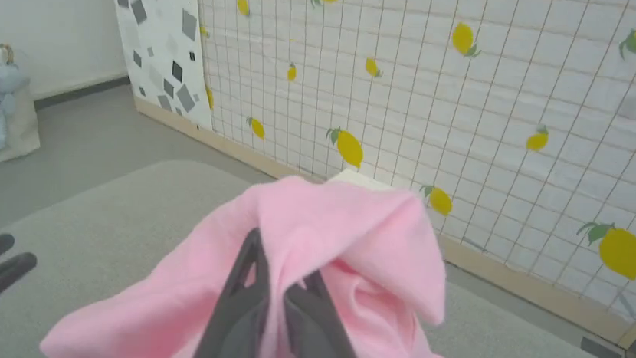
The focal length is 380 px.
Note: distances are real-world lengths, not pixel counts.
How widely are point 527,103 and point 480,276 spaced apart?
0.41m

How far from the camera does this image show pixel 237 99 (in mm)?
1220

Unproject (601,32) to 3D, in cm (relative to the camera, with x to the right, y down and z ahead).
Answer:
(43.6, -22.6, 65.2)

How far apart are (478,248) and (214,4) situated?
0.97 meters

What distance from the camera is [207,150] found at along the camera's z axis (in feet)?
4.55

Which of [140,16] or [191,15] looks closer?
[191,15]

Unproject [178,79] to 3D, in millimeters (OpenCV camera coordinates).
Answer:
(-509, -369, 1357)

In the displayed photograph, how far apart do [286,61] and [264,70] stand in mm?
89

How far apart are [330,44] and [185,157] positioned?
683 millimetres

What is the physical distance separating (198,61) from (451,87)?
825mm

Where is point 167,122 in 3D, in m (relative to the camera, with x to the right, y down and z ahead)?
(-0.634, -0.243, 1.546)

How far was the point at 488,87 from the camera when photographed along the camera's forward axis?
2.551 ft

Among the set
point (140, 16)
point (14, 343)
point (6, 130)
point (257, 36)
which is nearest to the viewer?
point (14, 343)

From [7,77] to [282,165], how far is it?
0.97m

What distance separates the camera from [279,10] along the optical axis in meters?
0.99

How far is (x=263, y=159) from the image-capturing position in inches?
49.60

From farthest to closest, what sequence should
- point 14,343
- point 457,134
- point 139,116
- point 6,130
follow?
point 139,116 > point 6,130 > point 457,134 > point 14,343

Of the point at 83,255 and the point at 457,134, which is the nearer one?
the point at 83,255

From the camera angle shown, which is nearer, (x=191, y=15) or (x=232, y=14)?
(x=232, y=14)

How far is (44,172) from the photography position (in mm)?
1236

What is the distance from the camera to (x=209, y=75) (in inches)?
49.36

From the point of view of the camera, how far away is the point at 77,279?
37.1cm

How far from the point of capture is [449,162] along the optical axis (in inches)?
34.65
